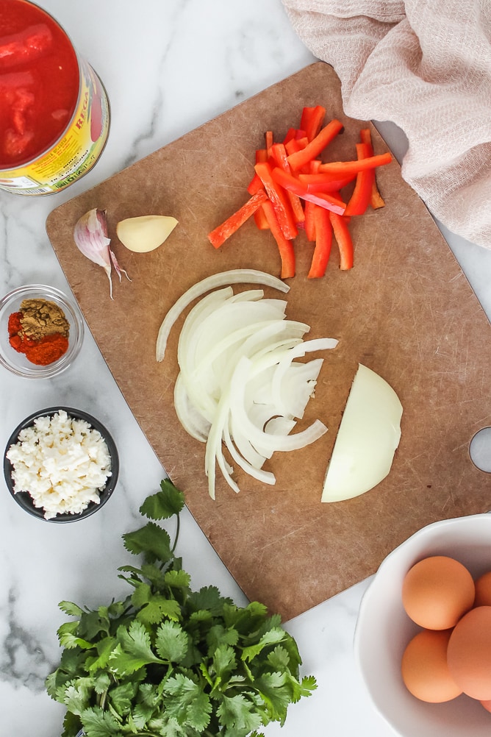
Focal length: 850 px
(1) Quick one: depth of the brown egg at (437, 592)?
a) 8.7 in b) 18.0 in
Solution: b) 18.0 in
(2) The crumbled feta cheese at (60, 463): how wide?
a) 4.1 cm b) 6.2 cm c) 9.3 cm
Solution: b) 6.2 cm
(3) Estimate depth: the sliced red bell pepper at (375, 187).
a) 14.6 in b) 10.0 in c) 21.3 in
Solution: c) 21.3 in
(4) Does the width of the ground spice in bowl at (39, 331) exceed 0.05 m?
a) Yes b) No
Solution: b) No
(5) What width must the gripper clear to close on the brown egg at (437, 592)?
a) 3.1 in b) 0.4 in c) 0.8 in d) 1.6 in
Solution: d) 1.6 in
